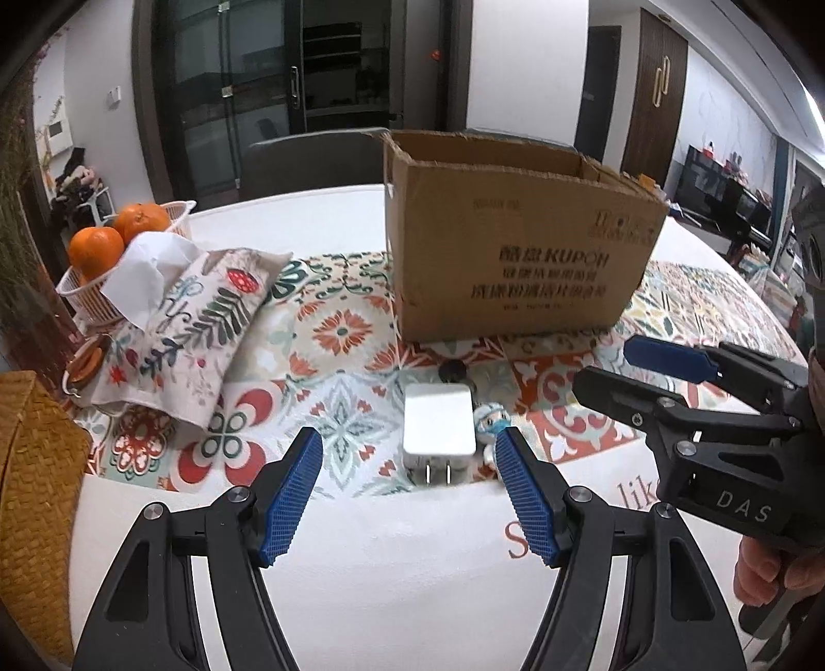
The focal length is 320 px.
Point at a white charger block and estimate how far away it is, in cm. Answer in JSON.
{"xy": [439, 432], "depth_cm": 18.8}
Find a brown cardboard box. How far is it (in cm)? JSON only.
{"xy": [508, 236], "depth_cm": 19.7}
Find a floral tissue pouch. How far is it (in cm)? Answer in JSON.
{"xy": [170, 369], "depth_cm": 17.4}
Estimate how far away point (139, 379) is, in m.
0.180
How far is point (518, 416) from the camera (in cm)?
22.0
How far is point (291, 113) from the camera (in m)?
1.052
